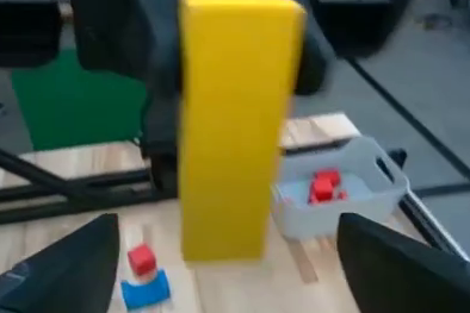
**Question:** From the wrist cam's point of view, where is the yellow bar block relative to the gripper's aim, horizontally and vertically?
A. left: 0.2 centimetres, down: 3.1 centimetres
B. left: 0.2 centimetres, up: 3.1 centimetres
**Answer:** B

